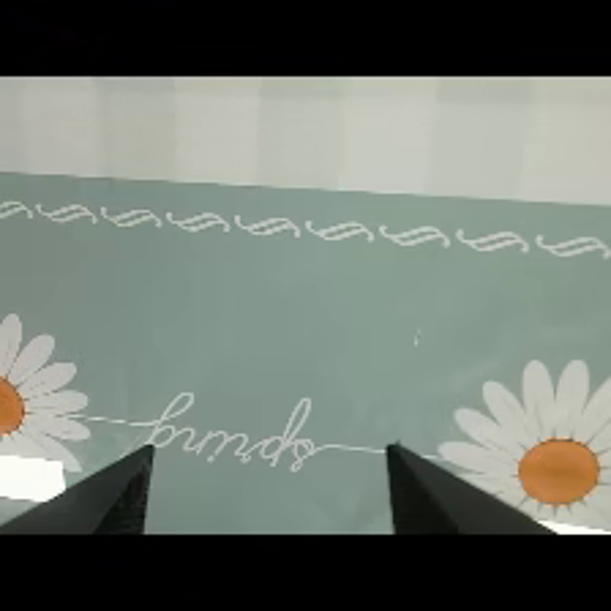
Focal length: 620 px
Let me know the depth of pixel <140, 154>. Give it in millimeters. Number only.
311
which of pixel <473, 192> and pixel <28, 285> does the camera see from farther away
pixel <28, 285>
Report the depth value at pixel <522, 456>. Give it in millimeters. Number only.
323
